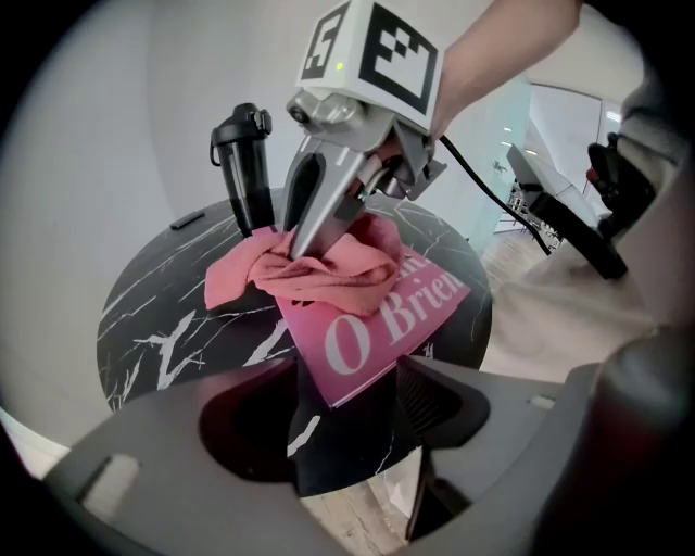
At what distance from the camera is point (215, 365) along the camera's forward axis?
10.5 cm

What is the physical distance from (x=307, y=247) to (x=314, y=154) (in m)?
0.078

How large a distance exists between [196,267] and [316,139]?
9.80 inches

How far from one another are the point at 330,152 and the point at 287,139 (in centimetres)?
82.5

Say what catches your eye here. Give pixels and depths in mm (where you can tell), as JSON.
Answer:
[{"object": "tabletop", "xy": [163, 337]}, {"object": "book", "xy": [380, 332], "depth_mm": 114}, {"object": "black travel mug", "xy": [244, 163], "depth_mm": 199}]

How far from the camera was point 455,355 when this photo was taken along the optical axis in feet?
0.395

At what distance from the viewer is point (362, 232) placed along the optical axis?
163mm

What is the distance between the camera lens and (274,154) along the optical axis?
2.123ft

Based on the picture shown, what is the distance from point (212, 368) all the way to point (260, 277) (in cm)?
8.9

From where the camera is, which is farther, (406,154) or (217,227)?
(217,227)

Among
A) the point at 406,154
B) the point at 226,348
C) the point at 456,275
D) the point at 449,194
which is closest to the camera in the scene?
the point at 406,154

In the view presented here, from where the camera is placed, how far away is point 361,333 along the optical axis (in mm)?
112

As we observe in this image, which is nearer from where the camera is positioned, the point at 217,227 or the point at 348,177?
the point at 348,177

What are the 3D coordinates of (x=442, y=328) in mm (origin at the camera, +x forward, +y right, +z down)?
(141, 91, 49)

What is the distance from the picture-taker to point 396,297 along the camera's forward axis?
136 millimetres

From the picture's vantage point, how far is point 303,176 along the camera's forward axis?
0.436 ft

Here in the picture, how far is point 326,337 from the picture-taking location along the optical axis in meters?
0.108

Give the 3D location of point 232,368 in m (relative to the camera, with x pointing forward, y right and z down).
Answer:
(0.106, -0.093, 0.073)
